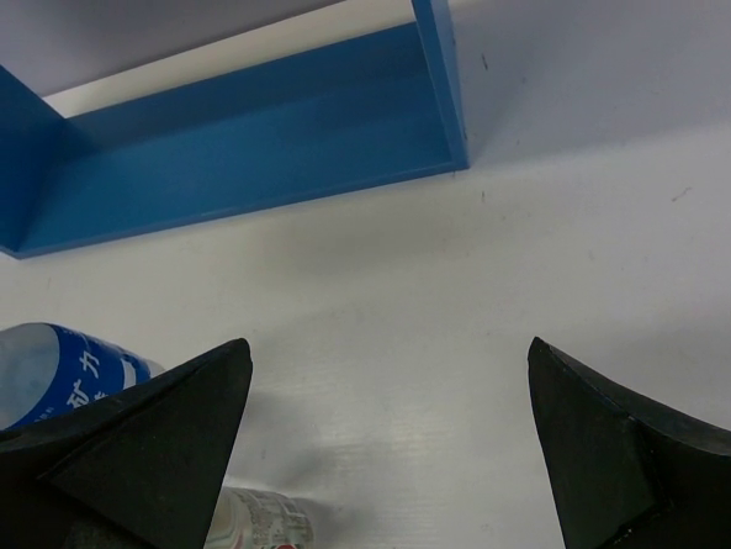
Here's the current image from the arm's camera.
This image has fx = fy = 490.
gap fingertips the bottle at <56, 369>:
7.8 in
